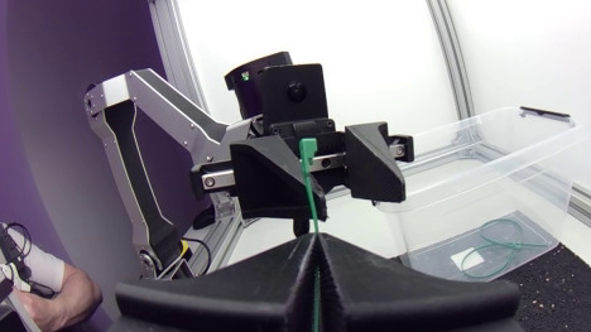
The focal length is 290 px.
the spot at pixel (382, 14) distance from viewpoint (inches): 26.5
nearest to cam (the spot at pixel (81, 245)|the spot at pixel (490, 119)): spot at pixel (490, 119)
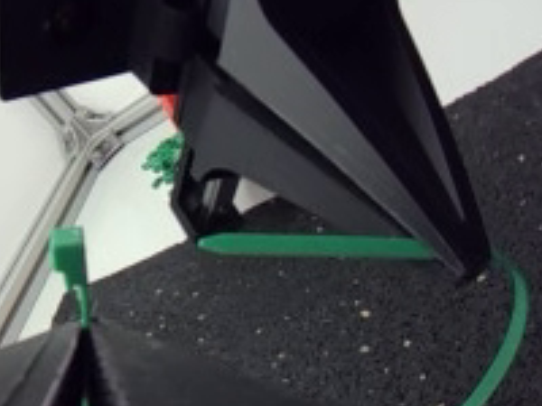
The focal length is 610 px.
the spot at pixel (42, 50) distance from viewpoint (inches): 5.9
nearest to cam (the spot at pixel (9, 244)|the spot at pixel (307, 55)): spot at pixel (307, 55)
